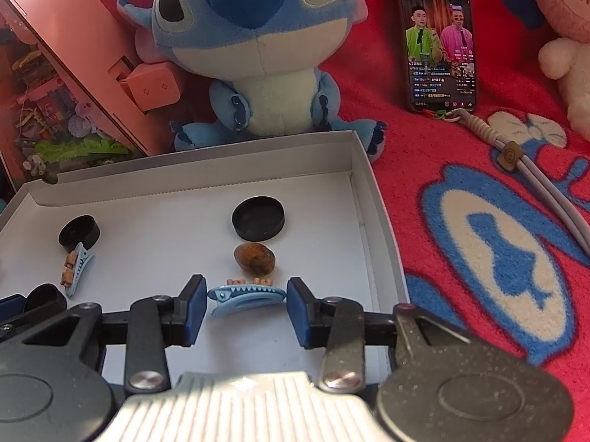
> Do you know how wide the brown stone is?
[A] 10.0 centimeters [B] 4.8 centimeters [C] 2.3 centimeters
C
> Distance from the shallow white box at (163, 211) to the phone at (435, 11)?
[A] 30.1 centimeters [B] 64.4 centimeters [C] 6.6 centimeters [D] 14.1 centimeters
A
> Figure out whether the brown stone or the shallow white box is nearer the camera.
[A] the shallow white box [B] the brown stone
B
